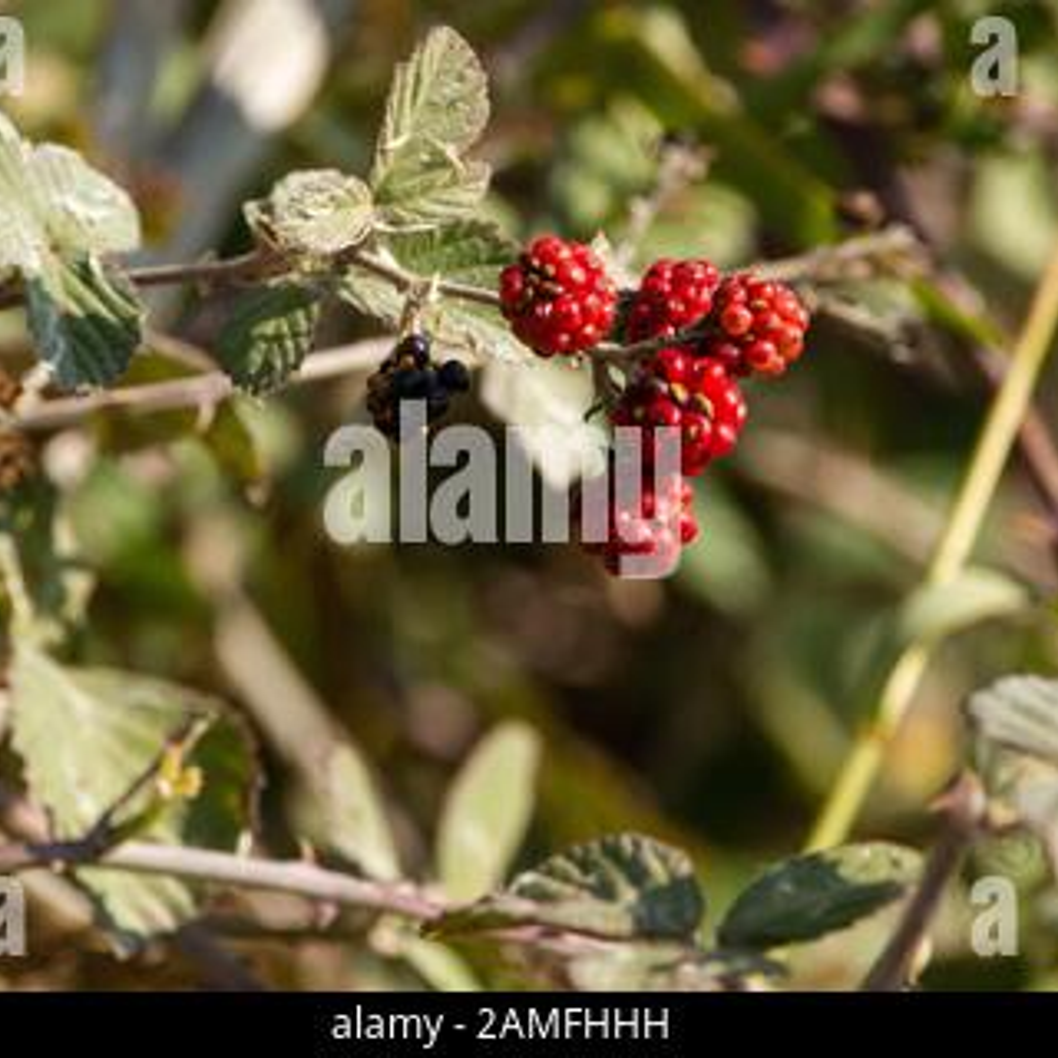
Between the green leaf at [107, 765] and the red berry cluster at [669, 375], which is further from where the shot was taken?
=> the green leaf
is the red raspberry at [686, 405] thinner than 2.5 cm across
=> yes
